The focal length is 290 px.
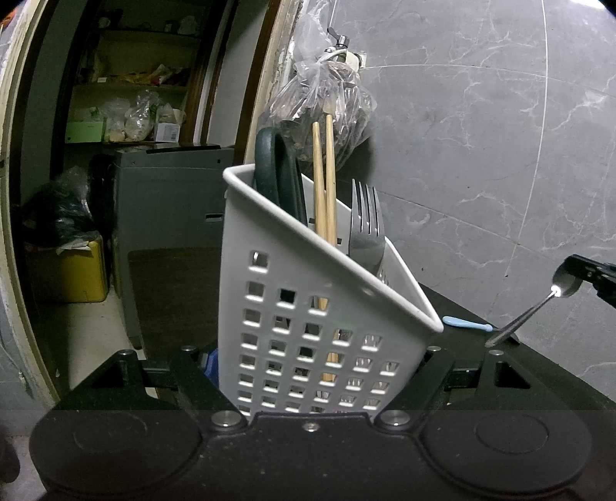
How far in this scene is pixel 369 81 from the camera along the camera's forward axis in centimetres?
57.9

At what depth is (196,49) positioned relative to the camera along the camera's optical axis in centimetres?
138.0

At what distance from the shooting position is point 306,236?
3.34 inches

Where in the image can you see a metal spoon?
(539, 304)

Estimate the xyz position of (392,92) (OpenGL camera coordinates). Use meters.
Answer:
(0.171, 0.399, -0.536)

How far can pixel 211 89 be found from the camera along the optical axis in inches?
58.06

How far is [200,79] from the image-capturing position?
1.452 metres

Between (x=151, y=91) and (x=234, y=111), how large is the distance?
28.91 inches

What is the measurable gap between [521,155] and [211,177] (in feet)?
3.328

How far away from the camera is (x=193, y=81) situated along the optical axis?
1450 millimetres

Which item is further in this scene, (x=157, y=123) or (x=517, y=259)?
(x=157, y=123)

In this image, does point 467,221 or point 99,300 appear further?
point 99,300

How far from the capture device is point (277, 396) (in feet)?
0.399

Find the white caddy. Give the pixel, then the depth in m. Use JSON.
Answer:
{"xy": [308, 308], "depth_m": 0.099}

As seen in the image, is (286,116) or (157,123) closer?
(286,116)

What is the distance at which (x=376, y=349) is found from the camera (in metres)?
0.103

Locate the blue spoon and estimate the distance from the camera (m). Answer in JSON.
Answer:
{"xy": [466, 325], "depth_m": 0.398}

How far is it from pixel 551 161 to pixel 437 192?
9.11 inches

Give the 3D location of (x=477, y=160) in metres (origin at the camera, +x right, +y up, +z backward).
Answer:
(0.287, 0.197, -0.427)

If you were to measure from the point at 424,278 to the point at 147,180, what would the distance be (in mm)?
949

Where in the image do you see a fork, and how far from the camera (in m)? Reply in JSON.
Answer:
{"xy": [365, 224], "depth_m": 0.190}
